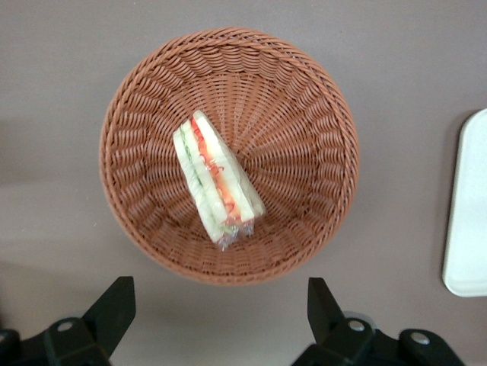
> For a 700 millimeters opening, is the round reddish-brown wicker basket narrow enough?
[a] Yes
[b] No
a
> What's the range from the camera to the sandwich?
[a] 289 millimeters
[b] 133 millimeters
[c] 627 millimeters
a
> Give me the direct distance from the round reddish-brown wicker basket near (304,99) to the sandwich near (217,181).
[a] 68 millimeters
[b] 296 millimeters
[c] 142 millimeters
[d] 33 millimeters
c
